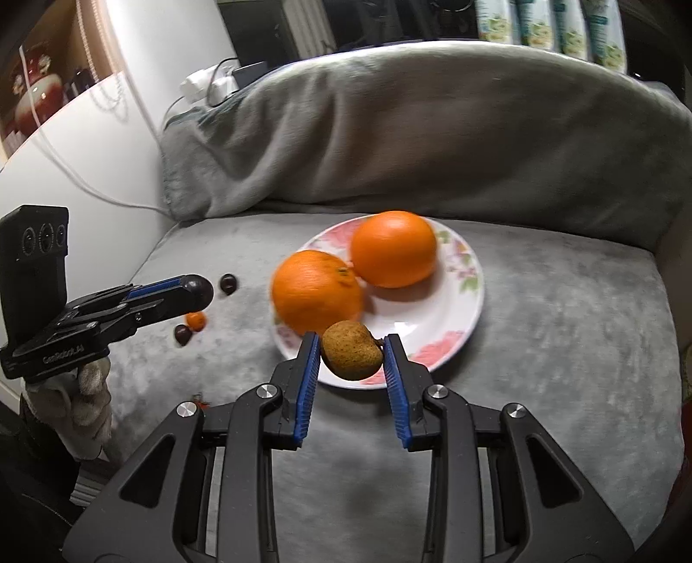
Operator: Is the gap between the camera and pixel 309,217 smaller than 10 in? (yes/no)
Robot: no
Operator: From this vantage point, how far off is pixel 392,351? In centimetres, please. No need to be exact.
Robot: 11 cm
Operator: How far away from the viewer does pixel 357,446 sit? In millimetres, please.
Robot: 155 mm
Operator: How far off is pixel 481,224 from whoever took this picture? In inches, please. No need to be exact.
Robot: 11 in
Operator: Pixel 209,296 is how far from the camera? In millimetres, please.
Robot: 161 mm
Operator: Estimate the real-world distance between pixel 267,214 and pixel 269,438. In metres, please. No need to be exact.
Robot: 0.37 m
